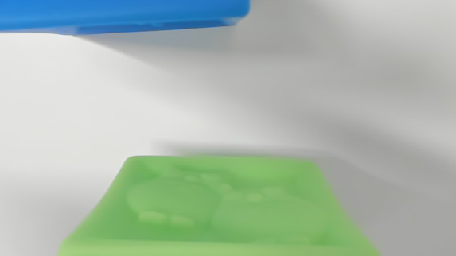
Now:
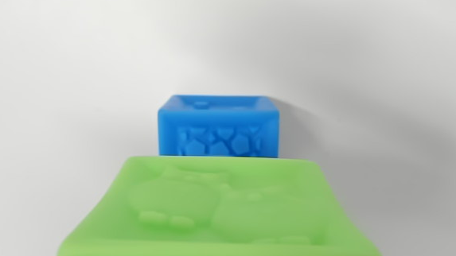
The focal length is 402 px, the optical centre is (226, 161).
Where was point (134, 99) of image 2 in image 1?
out of view
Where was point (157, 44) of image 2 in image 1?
out of view
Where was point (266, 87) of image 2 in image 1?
out of view
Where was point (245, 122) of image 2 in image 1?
out of view
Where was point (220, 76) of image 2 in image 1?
out of view
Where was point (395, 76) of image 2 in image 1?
out of view
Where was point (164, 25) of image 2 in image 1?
out of view
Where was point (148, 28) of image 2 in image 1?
out of view
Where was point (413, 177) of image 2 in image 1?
out of view
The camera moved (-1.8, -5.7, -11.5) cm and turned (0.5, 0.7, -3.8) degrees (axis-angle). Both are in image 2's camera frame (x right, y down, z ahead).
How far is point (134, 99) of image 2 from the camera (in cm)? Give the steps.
In image 1: out of view, so can't triangulate
Estimated depth ≈ 22.8 cm
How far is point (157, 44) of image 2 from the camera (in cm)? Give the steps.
In image 1: out of view, so can't triangulate
Estimated depth ≈ 22.0 cm
